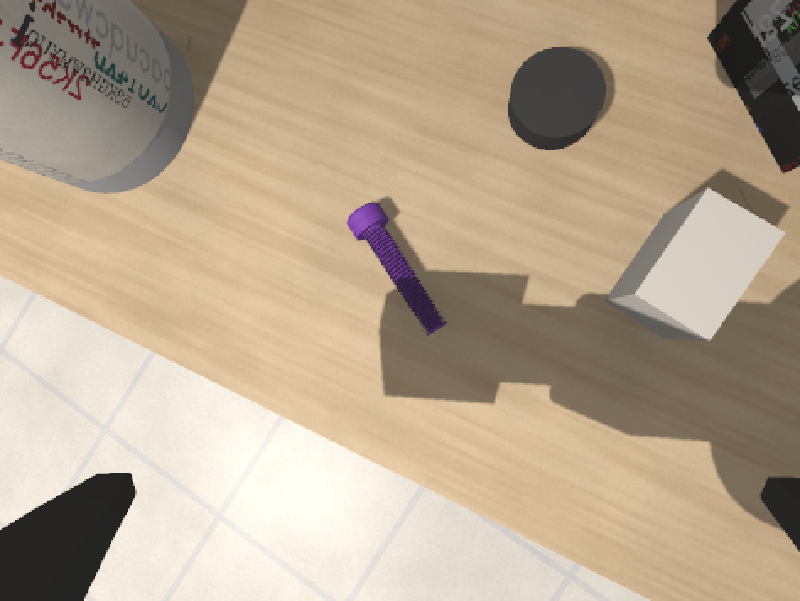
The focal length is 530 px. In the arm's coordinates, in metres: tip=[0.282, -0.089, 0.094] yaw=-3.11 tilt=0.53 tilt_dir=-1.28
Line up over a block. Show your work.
Block: at (694, 267)
Going straight down, the gripper lands at: (458, 408)
Offset right in the image ≈ 0.059 m
Offset up in the image ≈ 0.042 m
Image right, in the arm's axes = (cos(yaw), sin(yaw)) = (cos(-3.11), sin(-3.11)) = (-1.000, -0.032)
Image up, in the arm's axes = (-sin(yaw), cos(yaw)) = (0.032, -1.000)
Move = offset right × image right + offset up × image up = 0.059 × (-1.000, -0.032) + 0.042 × (0.032, -1.000) = (-0.058, -0.044) m
Goal = tip + move = (0.282, -0.089) + (-0.058, -0.044) = (0.224, -0.133) m
Length of the move = √((-0.058)² + (-0.044)²) = 0.073 m
Lined up before moving (within 0.02 m)? 0.073 ≥ 0.02, so no
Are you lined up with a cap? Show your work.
Cap: at (556, 98)
Going straight down, the gripper lands at: (458, 408)
Offset right in the image ≈ 0.028 m
Offset up in the image ≈ 0.095 m
Image right, in the arm's axes = (cos(yaw), sin(yaw)) = (cos(-3.11), sin(-3.11)) = (-1.000, -0.032)
Image up, in the arm's axes = (-sin(yaw), cos(yaw)) = (0.032, -1.000)
Move = offset right × image right + offset up × image up = 0.028 × (-1.000, -0.032) + 0.095 × (0.032, -1.000) = (-0.025, -0.096) m
Goal = tip + move = (0.282, -0.089) + (-0.025, -0.096) = (0.257, -0.185) m
Length of the move = √((-0.025)² + (-0.096)²) = 0.099 m
Lined up (within 0.02 m)? 0.099 ≥ 0.02, so no
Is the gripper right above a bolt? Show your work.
Bolt: at (385, 249)
Going straight down, the gripper lands at: (458, 408)
Offset right in the image ≈ -0.023 m
Offset up in the image ≈ 0.051 m
Image right, in the arm's axes = (cos(yaw), sin(yaw)) = (cos(-3.11), sin(-3.11)) = (-1.000, -0.032)
Image up, in the arm's axes = (-sin(yaw), cos(yaw)) = (0.032, -1.000)
Move = offset right × image right + offset up × image up = -0.023 × (-1.000, -0.032) + 0.051 × (0.032, -1.000) = (0.025, -0.050) m
Goal = tip + move = (0.282, -0.089) + (0.025, -0.050) = (0.307, -0.139) m
Length of the move = √(0.025² + (-0.050)²) = 0.056 m
Lined up (within 0.02 m)? 0.056 ≥ 0.02, so no
